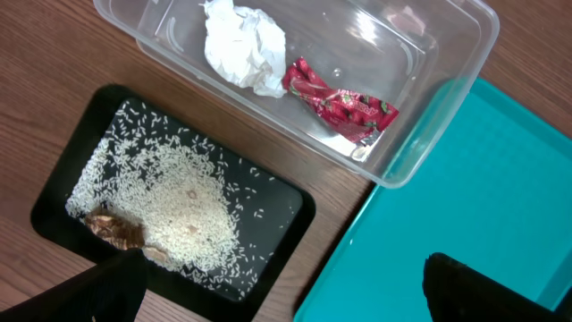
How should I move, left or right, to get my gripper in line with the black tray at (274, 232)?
Left
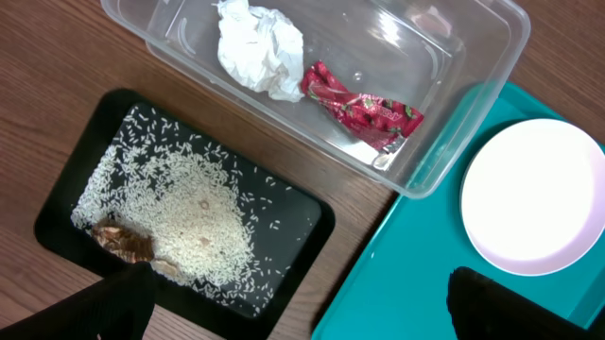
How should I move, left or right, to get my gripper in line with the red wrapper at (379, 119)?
Right
